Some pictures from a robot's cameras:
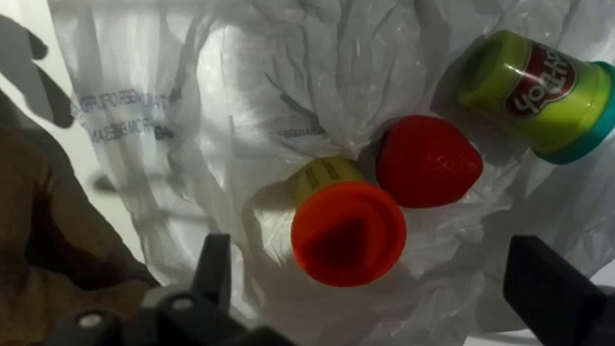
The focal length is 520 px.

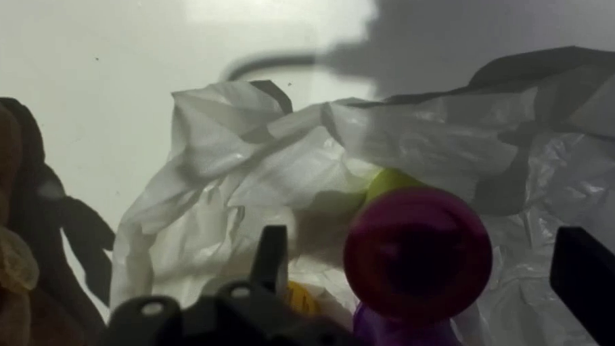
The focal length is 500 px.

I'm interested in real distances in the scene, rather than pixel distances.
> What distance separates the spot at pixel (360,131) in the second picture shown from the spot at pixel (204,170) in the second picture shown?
About 5.5 cm.
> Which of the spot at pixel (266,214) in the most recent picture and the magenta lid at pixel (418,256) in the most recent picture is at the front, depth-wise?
The magenta lid at pixel (418,256) in the most recent picture.
